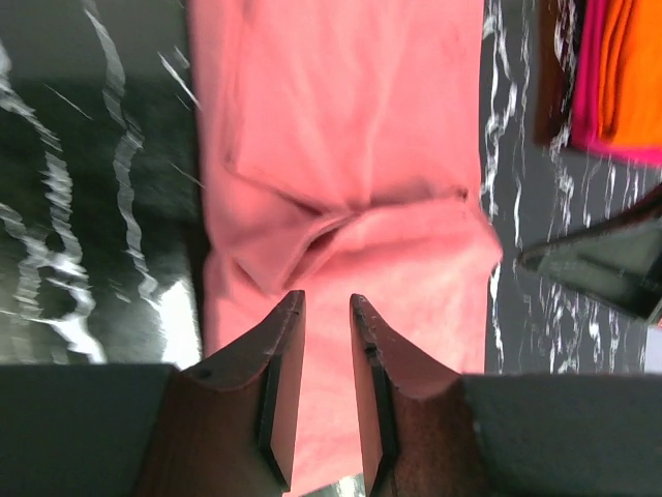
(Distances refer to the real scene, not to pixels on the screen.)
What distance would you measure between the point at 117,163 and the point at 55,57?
1.86 inches

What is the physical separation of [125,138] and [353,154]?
12.3 centimetres

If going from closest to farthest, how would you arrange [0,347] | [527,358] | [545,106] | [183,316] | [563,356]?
[0,347] < [183,316] < [545,106] < [527,358] < [563,356]

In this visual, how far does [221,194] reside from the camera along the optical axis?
0.677 ft

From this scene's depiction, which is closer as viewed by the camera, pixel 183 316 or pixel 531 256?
pixel 183 316

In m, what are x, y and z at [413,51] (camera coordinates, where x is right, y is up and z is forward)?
(0.054, 0.133, 0.266)

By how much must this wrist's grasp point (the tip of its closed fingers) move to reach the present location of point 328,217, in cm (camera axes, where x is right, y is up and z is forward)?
(0.0, 3.8, 6.6)

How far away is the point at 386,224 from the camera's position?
24.2cm

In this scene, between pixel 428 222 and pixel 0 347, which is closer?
pixel 0 347

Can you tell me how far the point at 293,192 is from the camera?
221 millimetres

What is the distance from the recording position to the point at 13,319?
0.173 metres

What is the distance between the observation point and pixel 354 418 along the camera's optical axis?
0.900 ft

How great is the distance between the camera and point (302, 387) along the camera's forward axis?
0.811ft

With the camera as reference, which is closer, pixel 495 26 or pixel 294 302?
pixel 294 302

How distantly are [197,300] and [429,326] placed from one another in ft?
0.542

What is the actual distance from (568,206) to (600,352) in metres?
0.233

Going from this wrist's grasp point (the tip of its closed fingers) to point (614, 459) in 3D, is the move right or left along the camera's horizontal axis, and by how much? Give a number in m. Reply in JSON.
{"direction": "right", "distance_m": 0.023}

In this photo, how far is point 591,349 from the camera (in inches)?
20.06

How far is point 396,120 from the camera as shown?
0.874ft

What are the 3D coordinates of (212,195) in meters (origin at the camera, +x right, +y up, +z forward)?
(-0.061, 0.029, 0.205)

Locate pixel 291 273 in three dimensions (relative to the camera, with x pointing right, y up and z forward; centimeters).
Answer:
(-2.1, -1.1, 20.2)

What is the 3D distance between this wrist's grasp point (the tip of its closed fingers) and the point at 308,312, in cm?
8.1

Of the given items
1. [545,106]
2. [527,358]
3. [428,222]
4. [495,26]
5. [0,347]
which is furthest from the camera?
[527,358]

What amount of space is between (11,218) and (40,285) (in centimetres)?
3.0

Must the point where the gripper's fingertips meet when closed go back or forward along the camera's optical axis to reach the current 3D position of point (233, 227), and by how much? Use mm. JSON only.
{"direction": "forward", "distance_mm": 59}

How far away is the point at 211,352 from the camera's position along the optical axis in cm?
21.7

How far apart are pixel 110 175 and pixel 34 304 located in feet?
0.216
